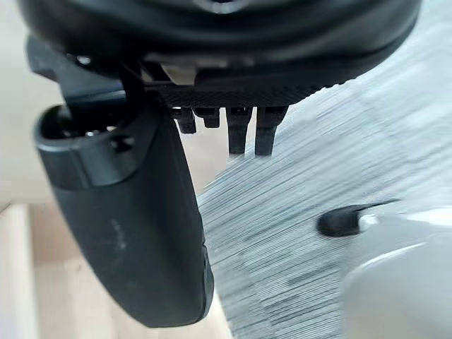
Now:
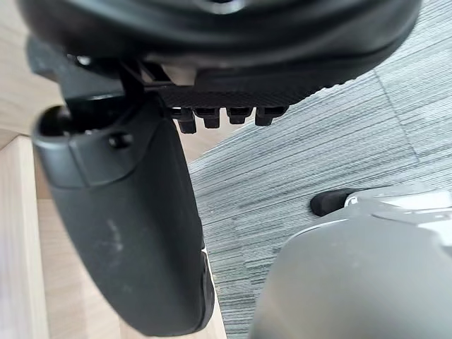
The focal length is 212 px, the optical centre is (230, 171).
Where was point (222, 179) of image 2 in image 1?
[224, 212]
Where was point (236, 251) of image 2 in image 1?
[248, 289]
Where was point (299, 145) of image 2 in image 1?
[295, 169]
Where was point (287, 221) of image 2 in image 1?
[296, 248]
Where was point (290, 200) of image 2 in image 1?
[296, 226]
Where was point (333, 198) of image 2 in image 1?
[341, 216]
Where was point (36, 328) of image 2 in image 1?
out of view
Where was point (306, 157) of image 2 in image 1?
[304, 179]
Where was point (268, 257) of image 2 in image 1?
[284, 291]
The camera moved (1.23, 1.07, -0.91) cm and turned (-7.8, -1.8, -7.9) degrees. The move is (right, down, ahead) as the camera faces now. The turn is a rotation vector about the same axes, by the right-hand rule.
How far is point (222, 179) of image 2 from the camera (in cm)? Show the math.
In image 1: (224, 212)
Lens distortion: small
Without the rotation = (224, 212) rotated by (7.8, 1.8, 7.9) degrees = (227, 182)
Disparity in x = 227 - 222 = 5 px, too small to triangulate
Depth by eye ≈ 66.9 cm
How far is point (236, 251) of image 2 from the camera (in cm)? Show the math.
In image 1: (248, 289)
Lens distortion: small
Without the rotation = (248, 289) rotated by (7.8, 1.8, 7.9) degrees = (240, 256)
Disparity in y = 256 - 251 = 5 px, too small to triangulate
Depth by eye ≈ 62.7 cm
